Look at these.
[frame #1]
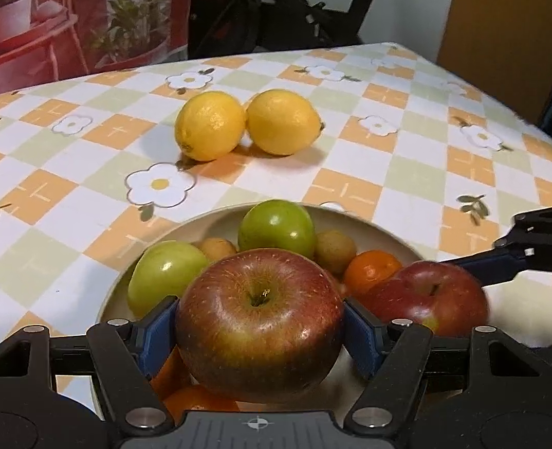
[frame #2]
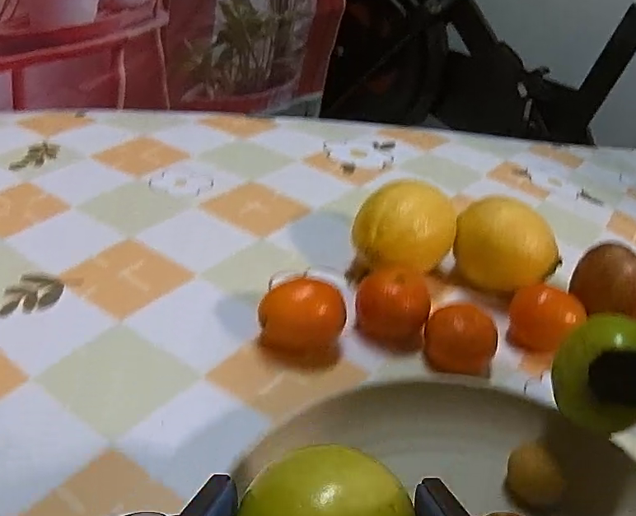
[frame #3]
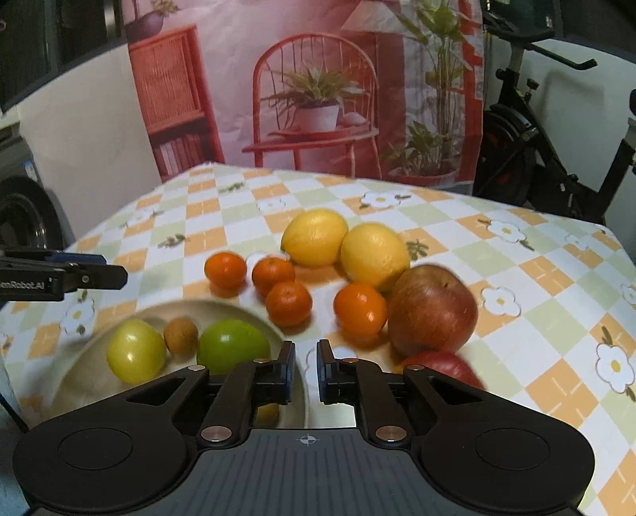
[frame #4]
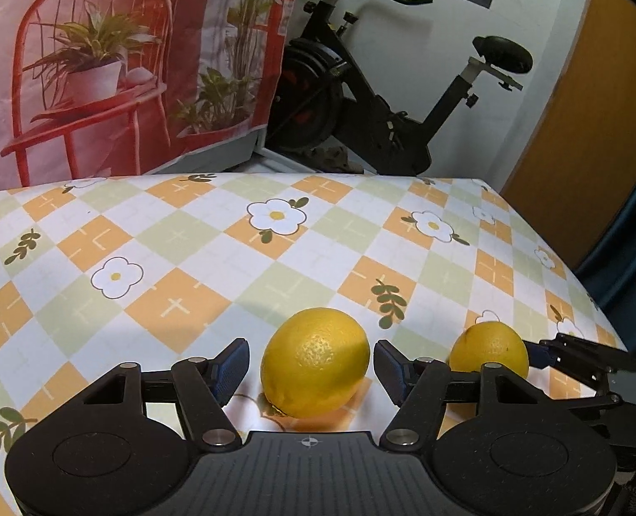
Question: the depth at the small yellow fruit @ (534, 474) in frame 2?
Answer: Roughly 22.5 cm from the viewpoint.

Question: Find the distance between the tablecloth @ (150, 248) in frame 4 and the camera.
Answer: Looks like 23.1 cm.

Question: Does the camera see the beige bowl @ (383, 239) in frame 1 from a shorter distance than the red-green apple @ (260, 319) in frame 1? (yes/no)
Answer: no

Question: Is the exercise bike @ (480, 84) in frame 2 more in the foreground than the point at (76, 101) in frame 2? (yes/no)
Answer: no

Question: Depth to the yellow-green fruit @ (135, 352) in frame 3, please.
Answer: 18.1 cm, roughly.

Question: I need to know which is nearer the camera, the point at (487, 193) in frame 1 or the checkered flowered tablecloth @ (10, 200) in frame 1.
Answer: Going with the checkered flowered tablecloth @ (10, 200) in frame 1.

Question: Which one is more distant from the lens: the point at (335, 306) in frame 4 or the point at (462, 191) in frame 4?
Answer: The point at (462, 191) in frame 4 is further.

